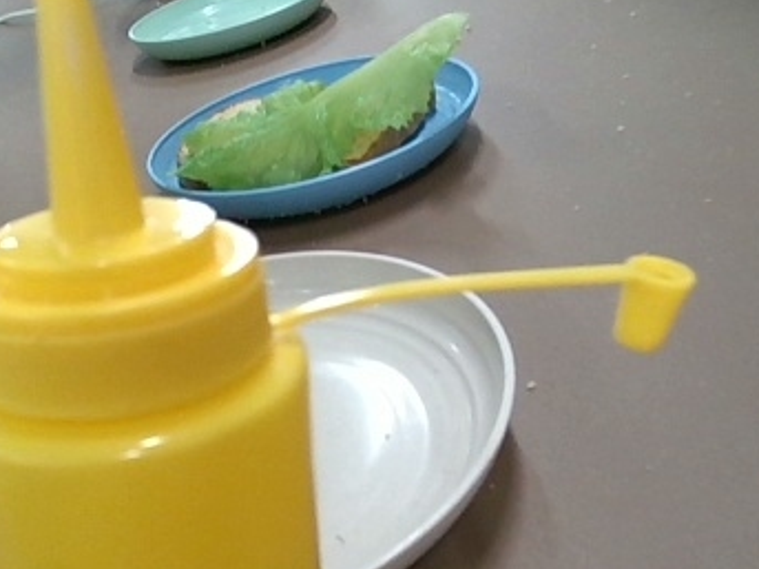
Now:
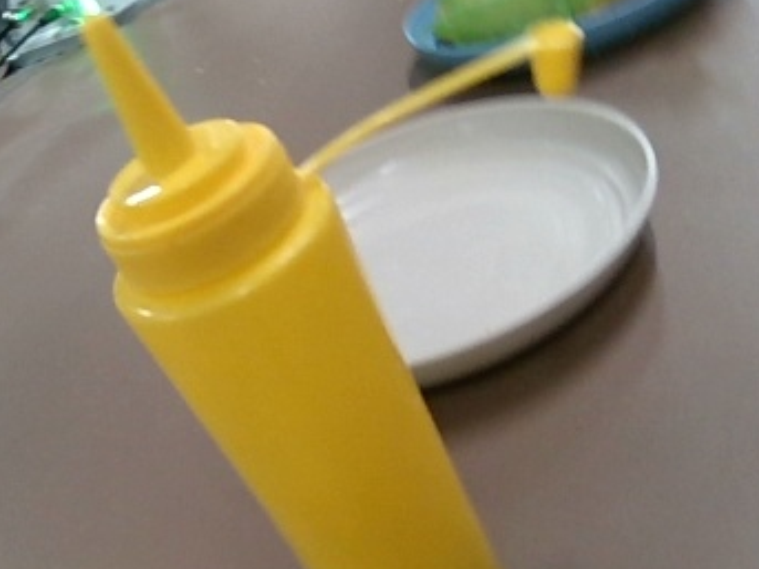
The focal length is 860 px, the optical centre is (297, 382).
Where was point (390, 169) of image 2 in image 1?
hidden
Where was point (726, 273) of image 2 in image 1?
[602, 450]
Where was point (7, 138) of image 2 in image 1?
out of view
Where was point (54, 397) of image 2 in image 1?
out of view
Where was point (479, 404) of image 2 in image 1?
out of view
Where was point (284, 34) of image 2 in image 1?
out of view
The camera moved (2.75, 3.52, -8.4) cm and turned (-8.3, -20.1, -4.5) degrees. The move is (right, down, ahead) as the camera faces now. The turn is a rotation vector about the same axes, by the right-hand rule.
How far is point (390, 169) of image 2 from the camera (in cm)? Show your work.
Same point in image 1: hidden, so can't triangulate
Estimated depth ≈ 43.7 cm
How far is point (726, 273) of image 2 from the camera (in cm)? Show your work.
Same point in image 1: (602, 450)
Lens distortion: small
Without the rotation = (602, 450) rotated by (8.3, 20.1, 4.5) degrees = (1004, 368)
Shift in x = 1004 - 726 = 278 px
Pixels from centre = 1004 - 297 = 707 px
Depth = (focal length × move right - pixels from centre × move ahead) / shift = (860 × 2.75 - 707 × (-8.4)) / 278 = (2365 - (-5938.8)) / 278 = 8303.8 / 278 = 29.9 cm
